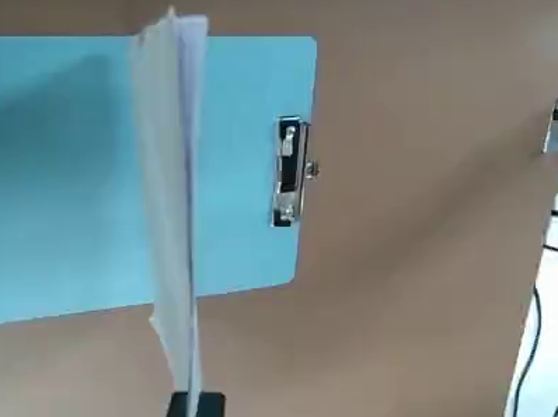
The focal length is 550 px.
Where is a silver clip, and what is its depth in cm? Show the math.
Position in the image: (290, 171)
Opposite edges: (291, 225), (297, 116)
Apparent size = √((297 - 291)² + (225 - 116)²) = 109 px
Physical size ≈ 9.7 cm
Distance from the camera = focal length · physical size / apparent size = 550 · 9.7 / 109 = 48.9 cm
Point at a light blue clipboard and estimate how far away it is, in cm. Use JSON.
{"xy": [10, 189], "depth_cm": 40.3}
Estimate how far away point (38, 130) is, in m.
0.391
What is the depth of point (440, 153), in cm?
51.2
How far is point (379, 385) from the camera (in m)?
0.631
